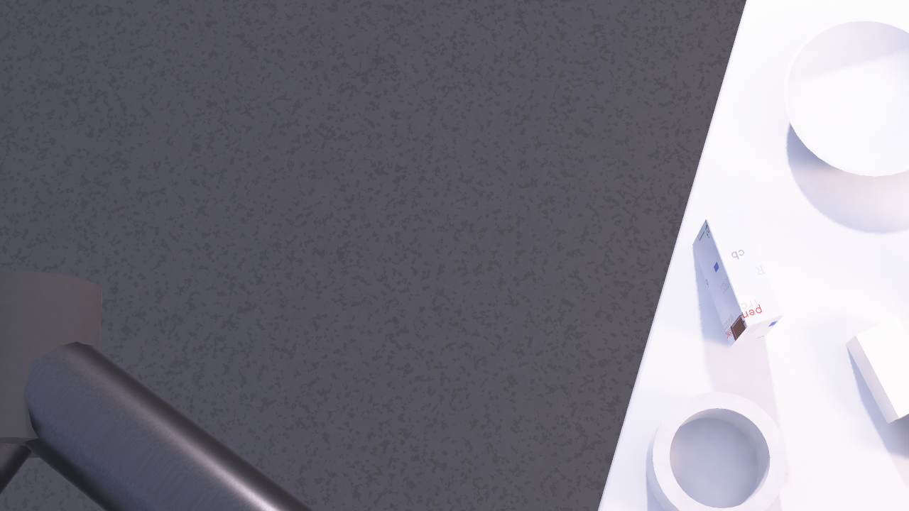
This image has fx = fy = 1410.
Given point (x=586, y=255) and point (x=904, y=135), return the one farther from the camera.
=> point (x=586, y=255)
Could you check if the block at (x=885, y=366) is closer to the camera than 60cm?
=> no
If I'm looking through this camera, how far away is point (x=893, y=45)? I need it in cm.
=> 119.2cm
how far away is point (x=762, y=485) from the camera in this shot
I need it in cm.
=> 107.0cm
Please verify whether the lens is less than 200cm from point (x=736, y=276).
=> yes
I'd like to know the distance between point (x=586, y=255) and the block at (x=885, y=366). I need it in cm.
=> 105.5cm
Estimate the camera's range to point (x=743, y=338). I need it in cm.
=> 112.0cm
